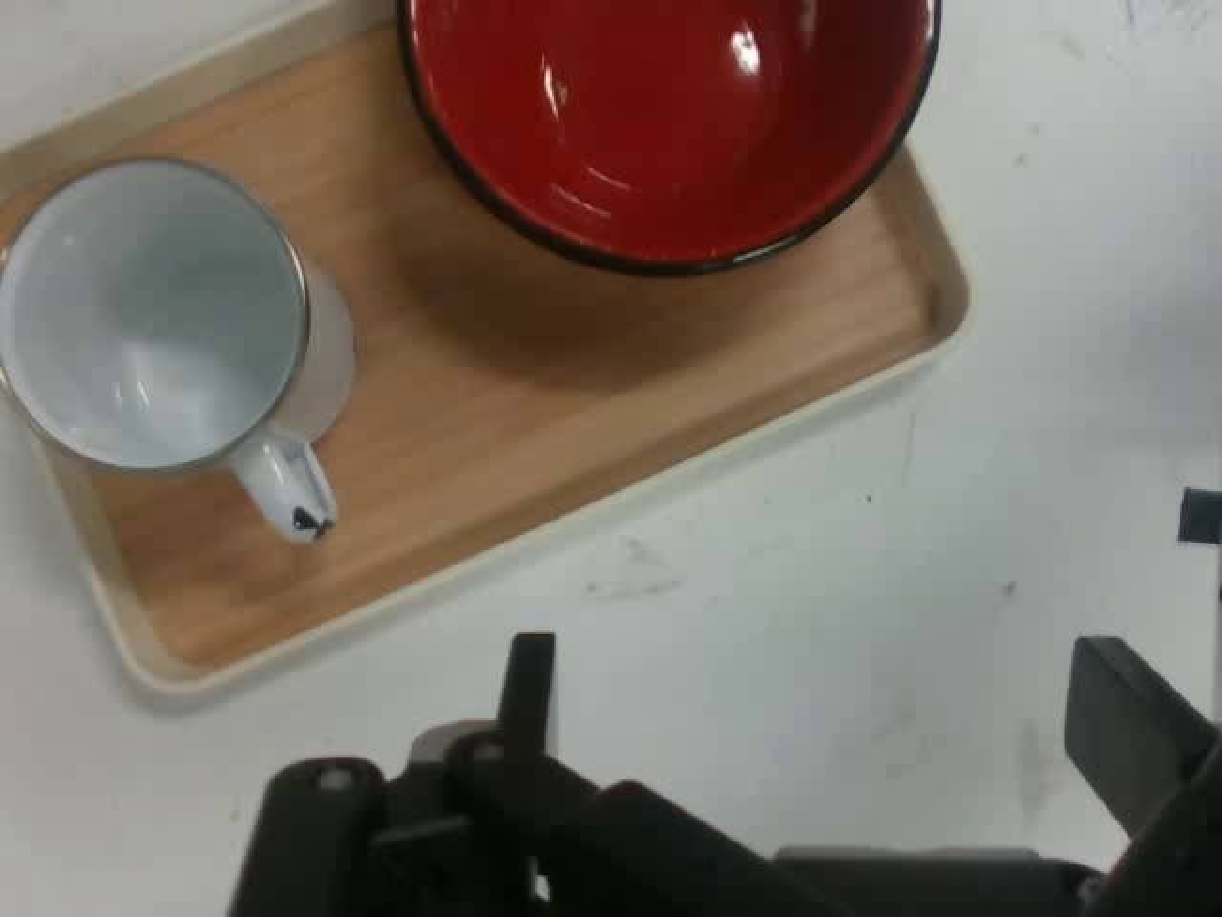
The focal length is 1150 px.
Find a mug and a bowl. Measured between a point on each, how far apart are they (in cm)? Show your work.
Mug: at (153, 318), depth ≈ 32.8 cm
Bowl: at (671, 113), depth ≈ 39.8 cm
Gap in the image plane ≈ 16.9 cm
Depth gap = 39.8 - 32.8 = 7.0 cm
Straight-line distance = √(gap in the image plane² + depth gap²) = √(16.9² + 7.0²) = 18.3 cm
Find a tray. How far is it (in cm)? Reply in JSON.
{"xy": [573, 419], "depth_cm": 39.7}
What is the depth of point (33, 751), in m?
0.391
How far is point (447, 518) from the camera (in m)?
0.395
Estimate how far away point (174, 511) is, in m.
0.395
